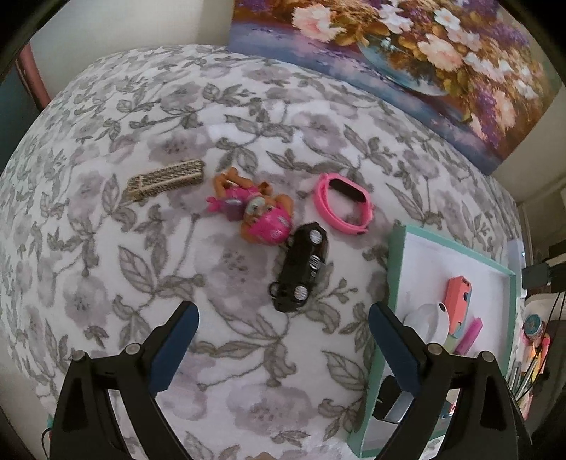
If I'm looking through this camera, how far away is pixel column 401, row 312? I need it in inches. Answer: 7.3
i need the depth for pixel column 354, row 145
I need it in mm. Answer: 237
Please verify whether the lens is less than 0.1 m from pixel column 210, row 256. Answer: Nope
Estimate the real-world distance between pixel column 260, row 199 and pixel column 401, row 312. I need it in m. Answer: 0.170
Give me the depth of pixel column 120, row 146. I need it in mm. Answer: 198
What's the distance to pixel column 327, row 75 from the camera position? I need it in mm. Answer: 287
